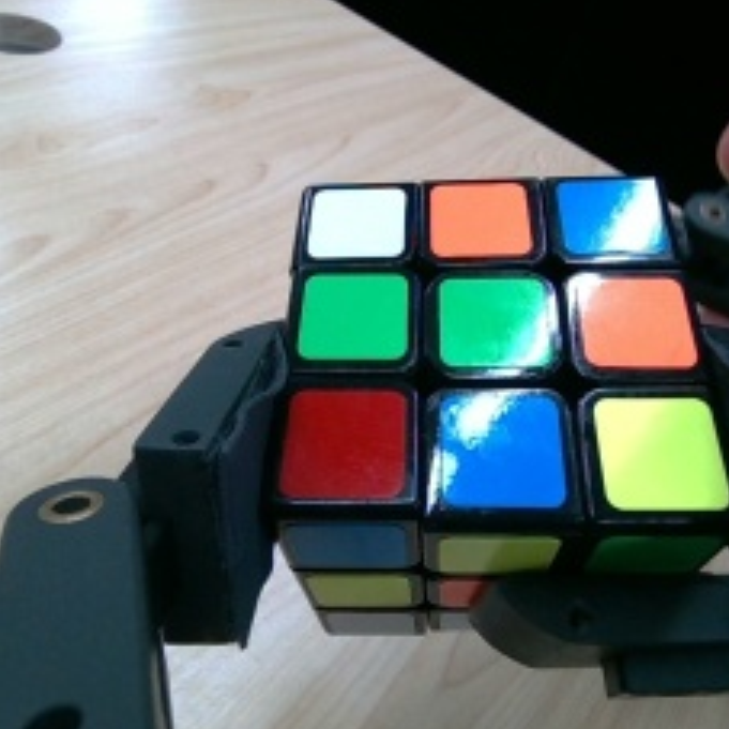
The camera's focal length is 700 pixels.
What's the actual width across the clamped puzzle cube? Answer: 5.5 centimeters
Tell me the distance from the camera to the clamped puzzle cube. Answer: 8.7 centimeters
